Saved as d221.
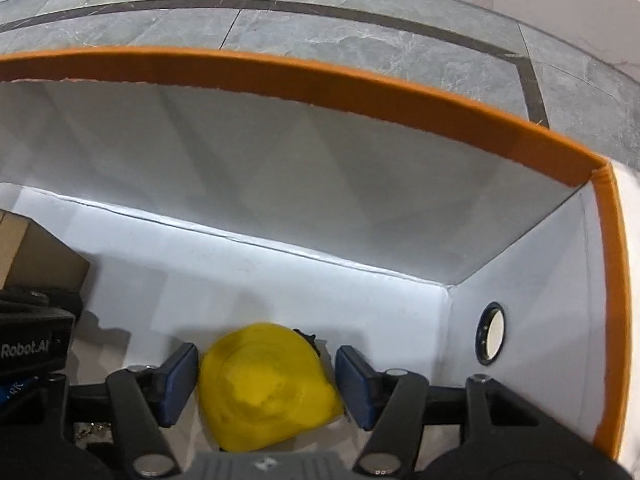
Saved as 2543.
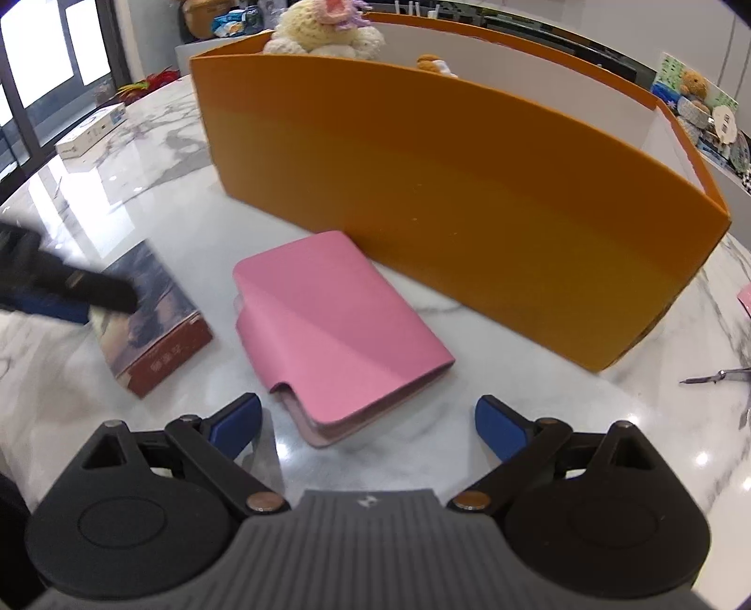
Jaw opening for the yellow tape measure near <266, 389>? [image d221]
46 millimetres

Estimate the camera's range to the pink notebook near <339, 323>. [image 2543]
154 millimetres

